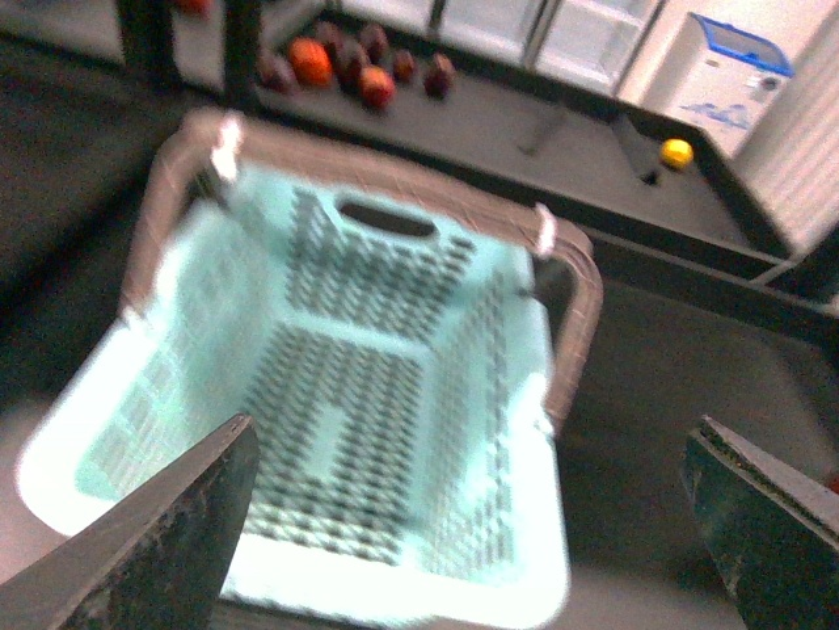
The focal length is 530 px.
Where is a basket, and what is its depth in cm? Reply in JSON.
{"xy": [338, 298], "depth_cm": 60.0}
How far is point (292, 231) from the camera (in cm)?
54.0
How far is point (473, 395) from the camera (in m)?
0.477
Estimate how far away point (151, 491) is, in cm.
7.3
